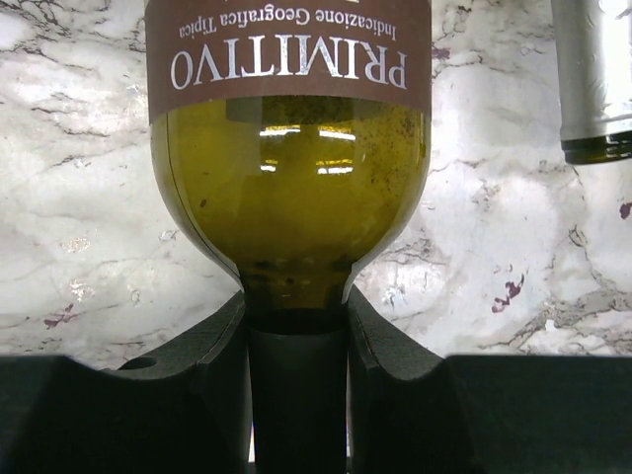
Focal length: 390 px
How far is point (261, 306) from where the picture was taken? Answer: 0.105 m.
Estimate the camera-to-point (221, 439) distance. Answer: 0.085 m.
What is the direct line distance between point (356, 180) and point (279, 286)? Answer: 0.034 m.
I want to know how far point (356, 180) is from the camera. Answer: 0.088 m.
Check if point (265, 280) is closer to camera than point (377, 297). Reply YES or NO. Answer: YES.
